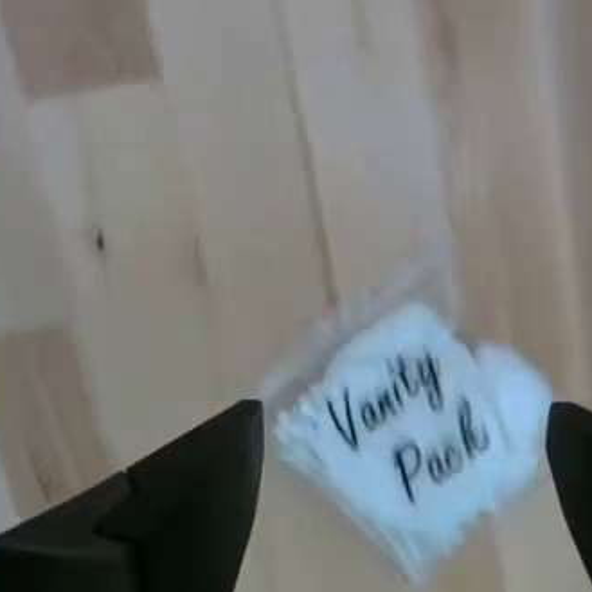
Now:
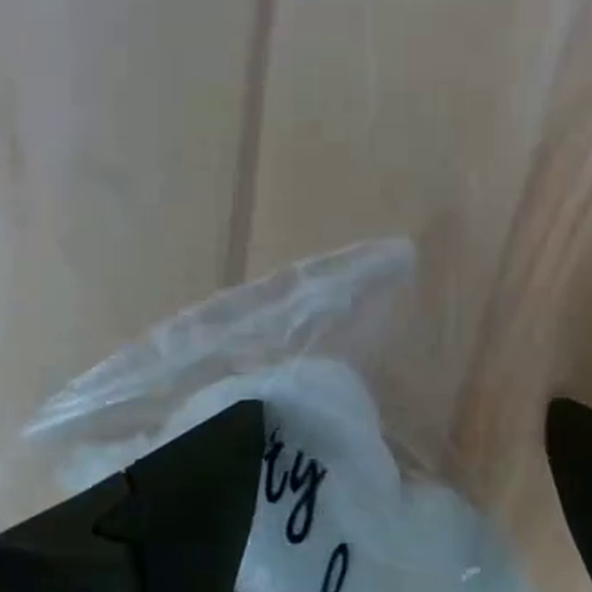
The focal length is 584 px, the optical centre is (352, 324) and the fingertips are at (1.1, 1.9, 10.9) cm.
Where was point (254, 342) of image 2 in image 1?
[360, 314]
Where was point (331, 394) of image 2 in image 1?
[415, 326]
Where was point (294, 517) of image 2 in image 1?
[431, 398]
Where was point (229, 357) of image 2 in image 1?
[350, 326]
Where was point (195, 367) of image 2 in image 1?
[332, 341]
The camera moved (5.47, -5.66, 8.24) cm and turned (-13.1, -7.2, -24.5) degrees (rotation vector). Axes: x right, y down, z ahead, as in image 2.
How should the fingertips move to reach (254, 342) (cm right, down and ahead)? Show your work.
Match in image 1: (360, 314)
Lens distortion: small
Corrected for the turn = (360, 314) rotated by (13.1, 7.2, 24.5) degrees = (466, 201)
Shift in x = 466 - 254 = 212 px
Pixels from centre = 466 - 352 = 114 px
Depth = (focal length * move right - pixels from centre * move ahead) / shift = (584 * 5.47 - 114 * 8.24) / 212 = (3194.48 - 939.36) / 212 = 2255.12 / 212 = 10.6 cm
Right of the camera = (x - centre x) * depth / focal length = (254 - 352) * 10.6 / 584 = -1.8 cm
Down from the camera = (y - centre y) * depth / focal length = (342 - 324) * 10.6 / 584 = 0.3 cm
Offset = (right, down, depth) - fingertips = (-1.8, 0.3, 10.6) - (1.1, 1.9, 10.9) = (-2.9, -1.6, -0.3) cm
Between the fingers? maybe
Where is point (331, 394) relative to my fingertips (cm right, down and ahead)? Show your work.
Match in image 1: (415, 326)
Lens distortion: small
Corrected for the turn = (415, 326) rotated by (13.1, 7.2, 24.5) degrees = (513, 236)
Shift in x = 513 - 331 = 182 px
Pixels from centre = 513 - 352 = 161 px
Depth = (focal length * move right - pixels from centre * move ahead) / shift = (584 * 5.47 - 161 * 8.24) / 182 = (3194.48 - 1326.64) / 182 = 1867.84 / 182 = 10.3 cm
Right of the camera = (x - centre x) * depth / focal length = (331 - 352) * 10.3 / 584 = -0.4 cm
Down from the camera = (y - centre y) * depth / focal length = (394 - 324) * 10.3 / 584 = 1.2 cm
Offset = (right, down, depth) - fingertips = (-0.4, 1.2, 10.3) - (1.1, 1.9, 10.9) = (-1.5, -0.7, -0.6) cm
Between the fingers? yes
